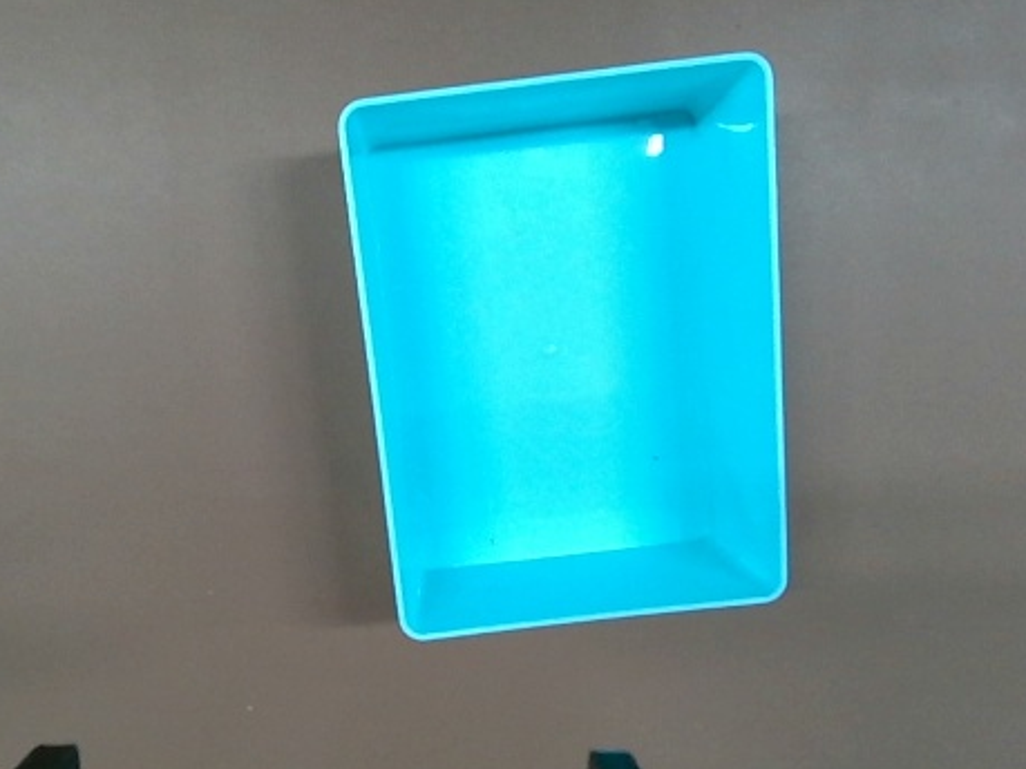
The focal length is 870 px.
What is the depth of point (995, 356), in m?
0.606
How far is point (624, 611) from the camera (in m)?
0.535
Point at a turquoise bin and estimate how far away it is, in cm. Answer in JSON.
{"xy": [754, 345], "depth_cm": 52.4}
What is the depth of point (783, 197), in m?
0.587
